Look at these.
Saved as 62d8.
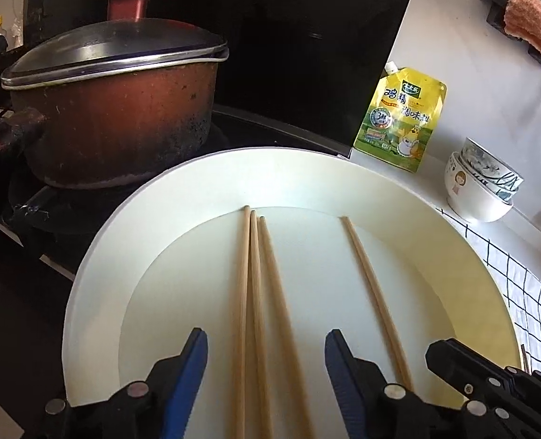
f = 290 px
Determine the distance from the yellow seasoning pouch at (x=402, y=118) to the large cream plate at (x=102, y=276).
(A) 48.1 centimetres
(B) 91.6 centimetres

(A) 48.1 centimetres

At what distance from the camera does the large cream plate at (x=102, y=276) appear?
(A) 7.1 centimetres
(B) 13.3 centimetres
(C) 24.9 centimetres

(B) 13.3 centimetres

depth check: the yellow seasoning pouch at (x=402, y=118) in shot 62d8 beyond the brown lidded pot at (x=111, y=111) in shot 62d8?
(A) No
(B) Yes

(B) Yes

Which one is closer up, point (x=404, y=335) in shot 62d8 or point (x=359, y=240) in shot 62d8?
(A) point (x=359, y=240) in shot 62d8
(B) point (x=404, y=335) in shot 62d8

(B) point (x=404, y=335) in shot 62d8

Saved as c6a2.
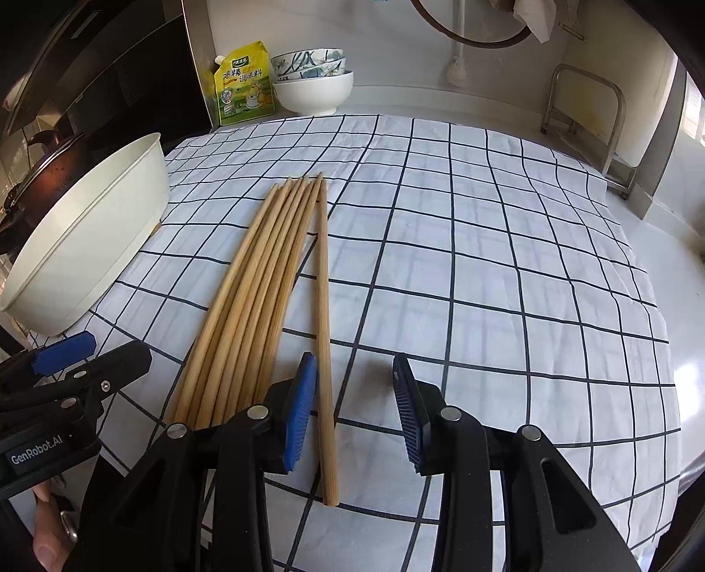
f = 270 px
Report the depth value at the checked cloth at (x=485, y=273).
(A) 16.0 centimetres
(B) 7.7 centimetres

(A) 16.0 centimetres

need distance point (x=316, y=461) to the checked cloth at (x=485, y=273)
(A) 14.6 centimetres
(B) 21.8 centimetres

(A) 14.6 centimetres

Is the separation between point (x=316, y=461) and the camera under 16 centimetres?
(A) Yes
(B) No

(A) Yes

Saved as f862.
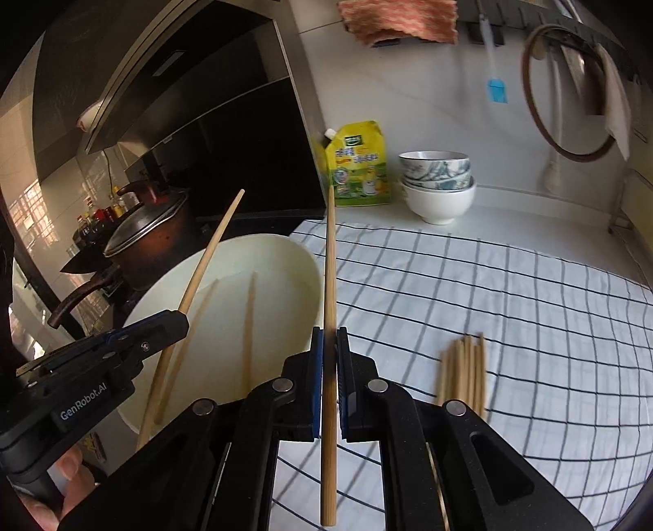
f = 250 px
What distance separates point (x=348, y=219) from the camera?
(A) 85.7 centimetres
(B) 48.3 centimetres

(B) 48.3 centimetres

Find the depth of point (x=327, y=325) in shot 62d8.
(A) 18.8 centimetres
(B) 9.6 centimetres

(A) 18.8 centimetres

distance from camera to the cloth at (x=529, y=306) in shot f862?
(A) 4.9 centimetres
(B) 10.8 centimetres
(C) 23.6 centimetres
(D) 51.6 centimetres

(C) 23.6 centimetres

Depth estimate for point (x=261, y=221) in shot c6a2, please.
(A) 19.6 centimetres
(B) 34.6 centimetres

(A) 19.6 centimetres

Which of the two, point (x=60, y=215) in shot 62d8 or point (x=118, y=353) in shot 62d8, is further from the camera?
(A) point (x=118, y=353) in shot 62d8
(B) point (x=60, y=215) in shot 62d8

(B) point (x=60, y=215) in shot 62d8

